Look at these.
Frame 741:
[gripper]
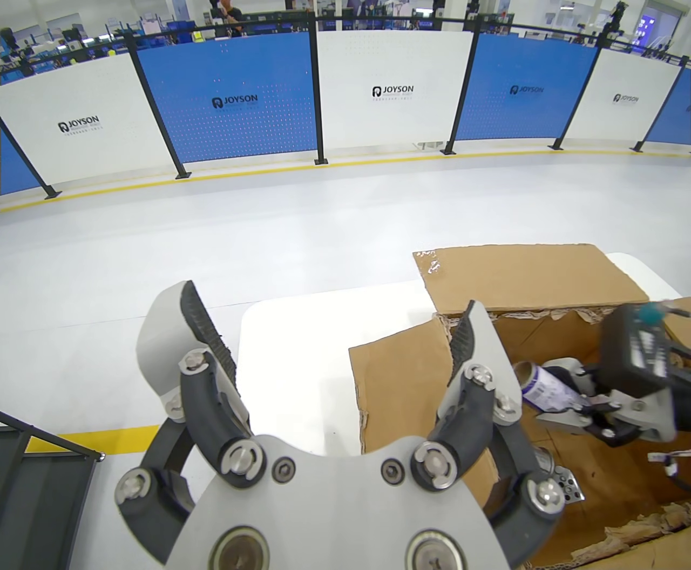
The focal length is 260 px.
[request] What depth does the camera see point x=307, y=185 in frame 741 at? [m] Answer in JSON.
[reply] {"result_m": 2.38}
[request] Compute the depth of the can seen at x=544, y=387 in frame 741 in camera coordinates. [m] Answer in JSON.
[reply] {"result_m": 0.27}
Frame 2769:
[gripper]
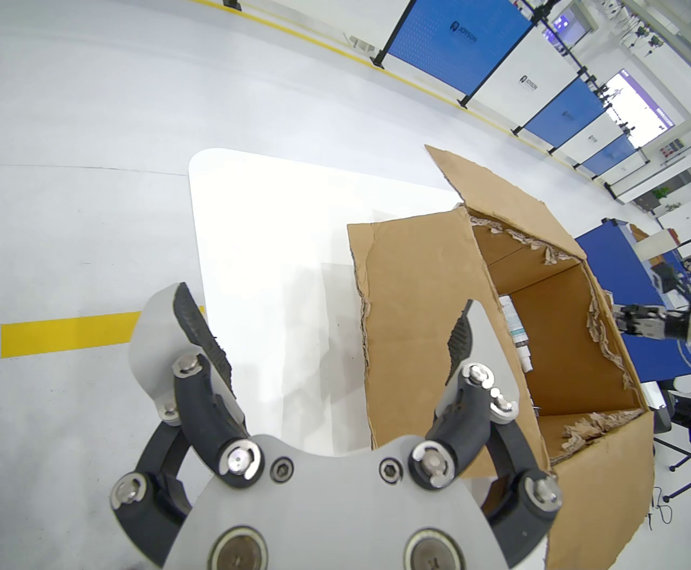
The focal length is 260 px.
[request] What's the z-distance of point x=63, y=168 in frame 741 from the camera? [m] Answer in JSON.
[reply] {"result_m": 2.33}
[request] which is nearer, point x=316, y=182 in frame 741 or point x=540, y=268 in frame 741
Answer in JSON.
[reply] {"result": "point x=540, y=268 in frame 741"}
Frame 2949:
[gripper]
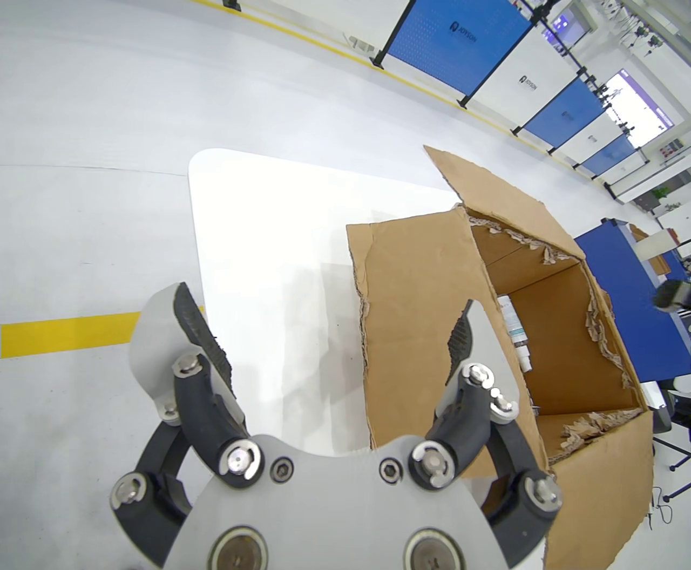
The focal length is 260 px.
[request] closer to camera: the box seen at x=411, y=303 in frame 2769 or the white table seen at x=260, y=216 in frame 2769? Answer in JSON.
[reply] {"result": "box"}
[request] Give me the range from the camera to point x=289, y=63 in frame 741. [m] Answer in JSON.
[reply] {"result_m": 2.10}
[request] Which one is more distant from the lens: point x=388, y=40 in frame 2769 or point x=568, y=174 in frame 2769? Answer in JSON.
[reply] {"result": "point x=568, y=174 in frame 2769"}
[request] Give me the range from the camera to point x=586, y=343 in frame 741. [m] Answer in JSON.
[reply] {"result_m": 0.37}
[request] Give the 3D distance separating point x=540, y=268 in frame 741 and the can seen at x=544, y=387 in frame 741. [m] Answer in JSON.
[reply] {"result_m": 0.17}
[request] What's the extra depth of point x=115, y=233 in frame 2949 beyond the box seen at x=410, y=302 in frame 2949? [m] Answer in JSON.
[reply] {"result_m": 0.64}
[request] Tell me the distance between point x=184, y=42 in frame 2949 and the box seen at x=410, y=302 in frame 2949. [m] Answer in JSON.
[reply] {"result_m": 2.16}
